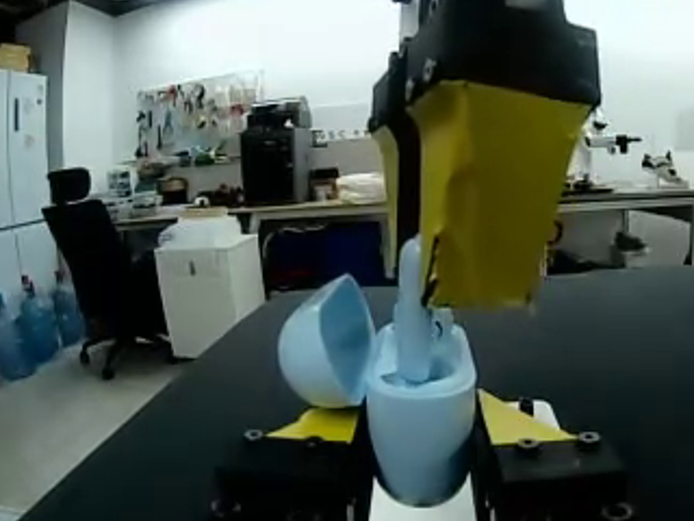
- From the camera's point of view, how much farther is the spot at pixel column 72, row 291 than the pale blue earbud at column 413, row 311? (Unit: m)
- The front-to-back separation from the pale blue earbud at column 413, row 311 back to the spot at pixel column 72, row 291 is 2.59 metres.
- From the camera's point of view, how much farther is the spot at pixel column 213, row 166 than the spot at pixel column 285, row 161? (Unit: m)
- The front-to-back separation from the spot at pixel column 285, row 161 back to the spot at pixel column 213, row 166 is 0.59 metres.
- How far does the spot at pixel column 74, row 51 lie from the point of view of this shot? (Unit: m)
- The camera is separated from the spot at pixel column 74, row 51 by 2.95 metres.
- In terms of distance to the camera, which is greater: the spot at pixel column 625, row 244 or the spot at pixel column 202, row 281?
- Looking at the spot at pixel column 625, row 244 and the spot at pixel column 202, row 281, the one further back is the spot at pixel column 625, row 244.
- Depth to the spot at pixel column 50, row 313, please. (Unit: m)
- The camera is separated from the spot at pixel column 50, row 313 by 2.48 metres.
